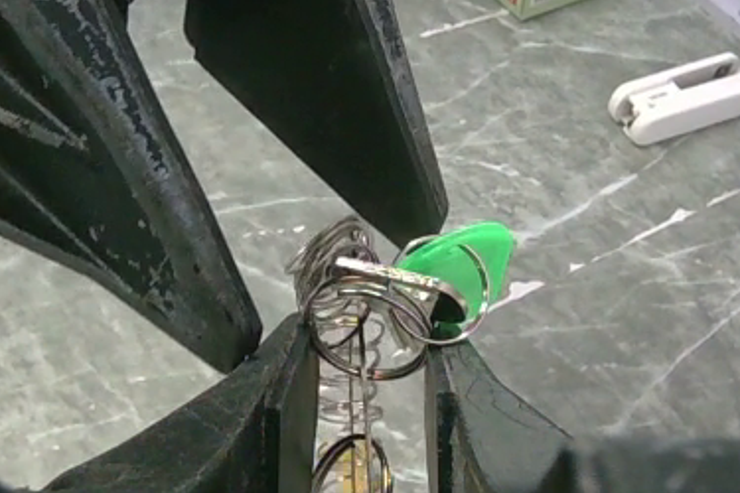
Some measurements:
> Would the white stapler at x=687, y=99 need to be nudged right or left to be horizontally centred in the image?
left
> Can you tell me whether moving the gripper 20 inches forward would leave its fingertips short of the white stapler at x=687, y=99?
no
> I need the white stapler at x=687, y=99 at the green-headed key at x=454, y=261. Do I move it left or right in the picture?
left
